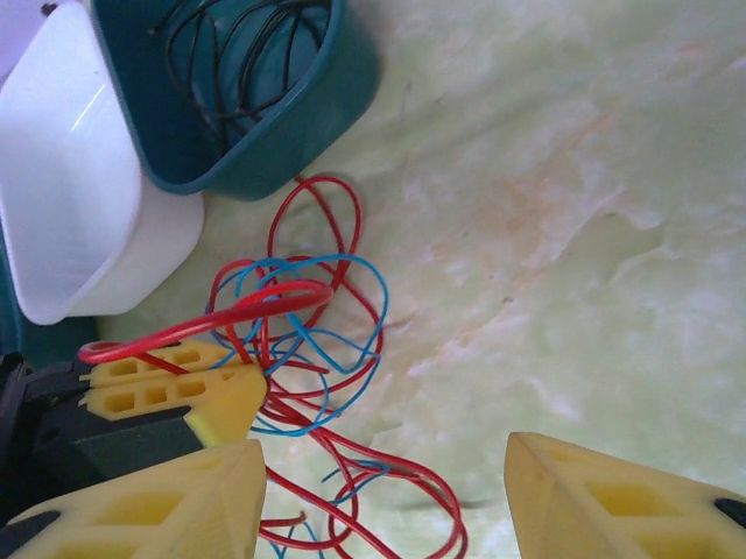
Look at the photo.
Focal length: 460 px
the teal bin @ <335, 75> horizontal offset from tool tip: Left by 23 millimetres
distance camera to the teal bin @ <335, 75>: 237 millimetres
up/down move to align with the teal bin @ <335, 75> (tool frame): Up by 71 millimetres
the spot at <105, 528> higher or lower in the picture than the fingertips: Lower
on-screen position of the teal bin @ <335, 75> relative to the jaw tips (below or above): Above
